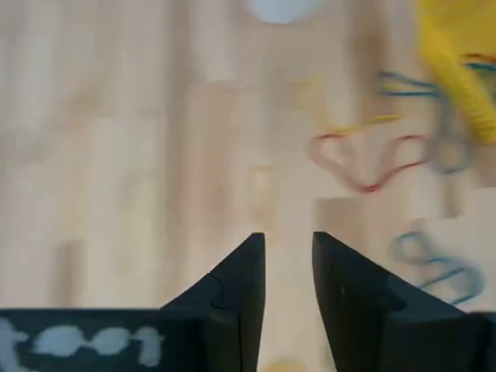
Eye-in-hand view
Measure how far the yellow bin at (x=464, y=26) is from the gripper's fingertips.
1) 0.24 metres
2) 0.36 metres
2
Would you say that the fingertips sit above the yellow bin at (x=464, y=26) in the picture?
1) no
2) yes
1
